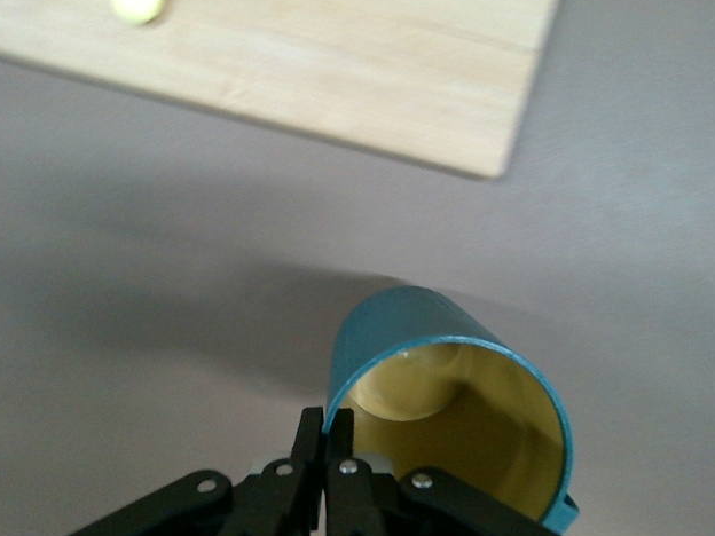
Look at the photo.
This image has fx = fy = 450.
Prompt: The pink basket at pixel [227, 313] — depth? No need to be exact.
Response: not visible

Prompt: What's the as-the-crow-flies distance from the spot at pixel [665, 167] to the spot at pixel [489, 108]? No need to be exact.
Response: 11 centimeters

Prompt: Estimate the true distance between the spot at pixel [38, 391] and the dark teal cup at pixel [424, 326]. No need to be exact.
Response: 27 centimeters

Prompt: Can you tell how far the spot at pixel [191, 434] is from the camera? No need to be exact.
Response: 28 centimeters

